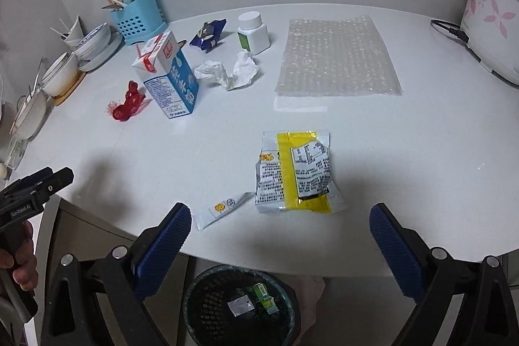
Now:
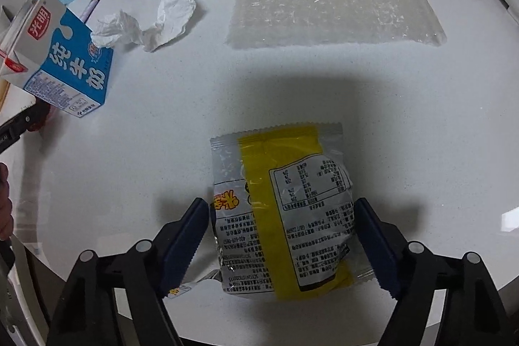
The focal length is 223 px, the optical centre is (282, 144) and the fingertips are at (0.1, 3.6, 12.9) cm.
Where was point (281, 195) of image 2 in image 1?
[295, 157]
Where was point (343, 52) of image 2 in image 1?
[336, 101]
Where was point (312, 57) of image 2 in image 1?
[318, 102]
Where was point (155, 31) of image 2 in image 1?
[233, 79]
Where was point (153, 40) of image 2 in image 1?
[231, 84]
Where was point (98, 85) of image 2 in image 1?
[190, 101]
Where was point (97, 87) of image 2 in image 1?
[189, 101]
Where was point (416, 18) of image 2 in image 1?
[383, 81]
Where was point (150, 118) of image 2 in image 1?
[225, 123]
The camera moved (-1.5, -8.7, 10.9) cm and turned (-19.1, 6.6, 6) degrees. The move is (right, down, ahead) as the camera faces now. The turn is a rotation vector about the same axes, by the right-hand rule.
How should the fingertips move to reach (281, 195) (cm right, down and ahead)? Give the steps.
Match in image 1: (295, 157)
Lens distortion: small
Corrected for the turn = (295, 157) rotated by (19.1, -6.6, -6) degrees = (266, 81)
Shift in y = 81 - 195 = -114 px
Pixels from centre = 81 - 144 = -63 px
Depth = (focal length * move down - pixels from centre * move ahead) / shift = (223 * (-8.7) - (-63) * 10.9) / (-114) = (-1940.1 - (-686.7)) / (-114) = -1253.4 / (-114) = 11.0 cm
Right of the camera = (x - centre x) * depth / focal length = (281 - 282) * 11.0 / 223 = 0.0 cm
Down from the camera = (y - centre y) * depth / focal length = (195 - 144) * 11.0 / 223 = 2.5 cm
Offset = (right, down, depth) - fingertips = (0.0, 2.5, 11.0) - (0.1, 3.6, 12.9) = (-0.1, -1.1, -1.9) cm
Would closing now pinch that exact spot? maybe
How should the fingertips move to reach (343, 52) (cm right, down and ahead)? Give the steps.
Match in image 1: (336, 101)
Lens distortion: too large to triangulate
Estimated depth ~ 14.4 cm
Right of the camera ~ 4.3 cm
Down from the camera ~ -6.5 cm
Offset = (right, down, depth) - fingertips = (4.3, -6.5, 14.4) - (0.1, 3.6, 12.9) = (4.2, -10.1, 1.5) cm
Would closing now pinch that exact spot? no
